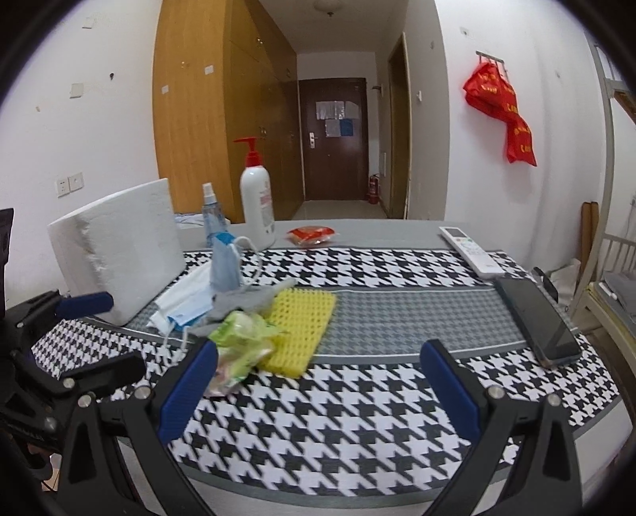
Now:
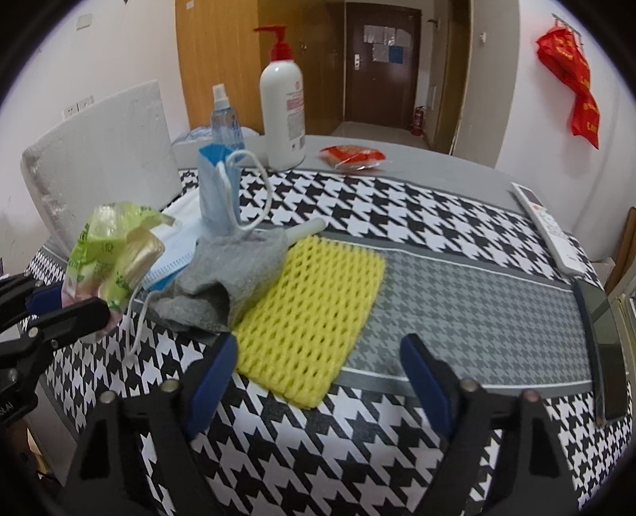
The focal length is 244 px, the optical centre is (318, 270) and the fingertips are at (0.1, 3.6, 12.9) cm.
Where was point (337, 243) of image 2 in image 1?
[304, 291]
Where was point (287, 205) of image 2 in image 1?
[268, 274]
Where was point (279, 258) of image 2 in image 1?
[270, 299]
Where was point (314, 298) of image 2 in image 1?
[293, 321]
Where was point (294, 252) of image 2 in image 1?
[278, 298]
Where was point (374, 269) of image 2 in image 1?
[328, 301]
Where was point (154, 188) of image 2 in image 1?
[168, 263]
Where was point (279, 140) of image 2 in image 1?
[256, 228]
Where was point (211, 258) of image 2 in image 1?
[229, 301]
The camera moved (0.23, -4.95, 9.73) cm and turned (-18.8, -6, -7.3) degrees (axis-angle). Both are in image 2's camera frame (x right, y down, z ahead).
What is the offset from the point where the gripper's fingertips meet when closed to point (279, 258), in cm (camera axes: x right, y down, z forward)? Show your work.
Match in image 1: (270, 299)
Lens distortion: small
Without the rotation = (270, 299) rotated by (18.8, 6, 7.3) degrees = (297, 214)
Shift in y = 214 - 258 = -44 px
Pixels from centre = 214 - 270 = -56 px
Depth = (focal length * move down - pixels from centre * move ahead) / shift = (244 * (-4.95) - (-56) * 9.73) / (-44) = (-1207.8 - (-544.88)) / (-44) = -662.92 / (-44) = 15.1 cm
Right of the camera = (x - centre x) * depth / focal length = (279 - 318) * 15.1 / 244 = -2.4 cm
Down from the camera = (y - centre y) * depth / focal length = (258 - 270) * 15.1 / 244 = -0.7 cm
Offset = (right, down, depth) - fingertips = (-2.4, -0.7, 15.1) - (0.1, 3.6, 12.9) = (-2.5, -4.3, 2.2) cm
Would closing now pinch that exact spot? no
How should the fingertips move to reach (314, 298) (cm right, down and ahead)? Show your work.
Match in image 1: (293, 321)
Lens distortion: small
Without the rotation = (293, 321) rotated by (18.8, 6, 7.3) degrees = (318, 238)
Shift in y = 238 - 298 = -60 px
Pixels from centre = 238 - 270 = -32 px
Depth = (focal length * move down - pixels from centre * move ahead) / shift = (244 * (-4.95) - (-32) * 9.73) / (-60) = (-1207.8 - (-311.36)) / (-60) = -896.44 / (-60) = 14.9 cm
Right of the camera = (x - centre x) * depth / focal length = (314 - 318) * 14.9 / 244 = -0.2 cm
Down from the camera = (y - centre y) * depth / focal length = (298 - 270) * 14.9 / 244 = 1.7 cm
Offset = (right, down, depth) - fingertips = (-0.2, 1.7, 14.9) - (0.1, 3.6, 12.9) = (-0.3, -1.9, 2.0) cm
Would closing now pinch that exact spot? no
